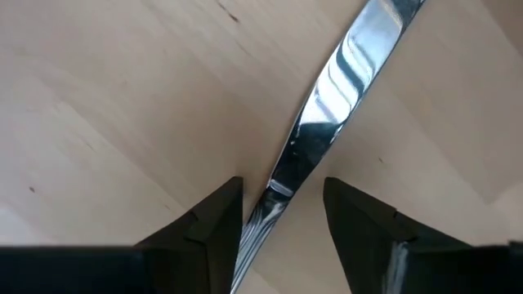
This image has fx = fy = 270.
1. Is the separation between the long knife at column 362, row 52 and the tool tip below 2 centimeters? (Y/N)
N
